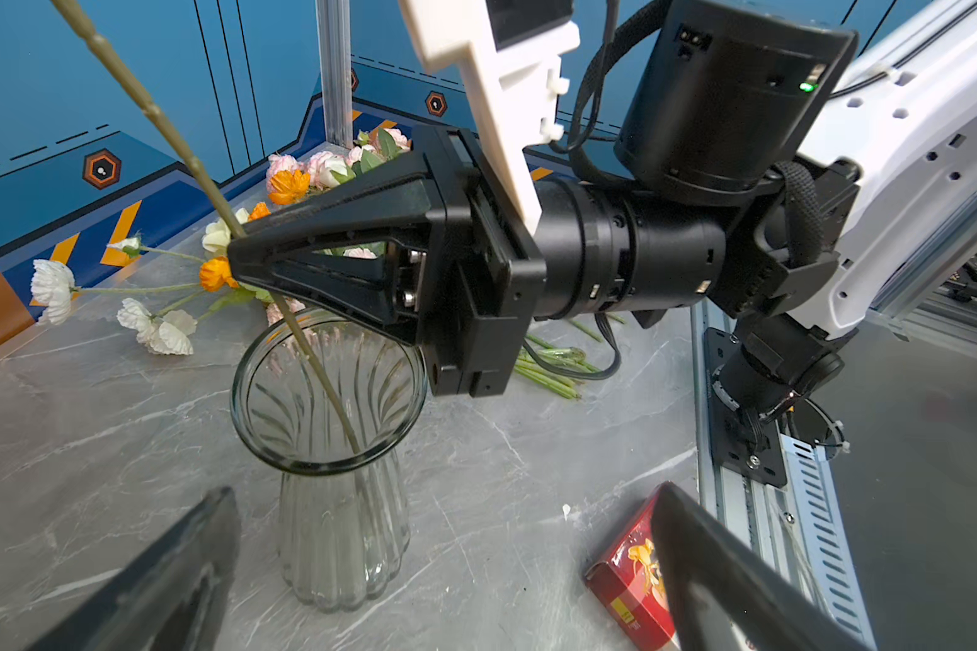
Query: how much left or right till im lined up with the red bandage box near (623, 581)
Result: 13.6cm right
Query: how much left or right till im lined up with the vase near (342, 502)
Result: 5.6cm left
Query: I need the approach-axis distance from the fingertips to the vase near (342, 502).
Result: 9.6cm
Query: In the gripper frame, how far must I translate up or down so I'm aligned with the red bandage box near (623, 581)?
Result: 25.4cm down
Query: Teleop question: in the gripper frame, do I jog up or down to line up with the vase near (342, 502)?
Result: down
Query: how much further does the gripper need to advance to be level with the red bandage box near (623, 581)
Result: 12.3cm
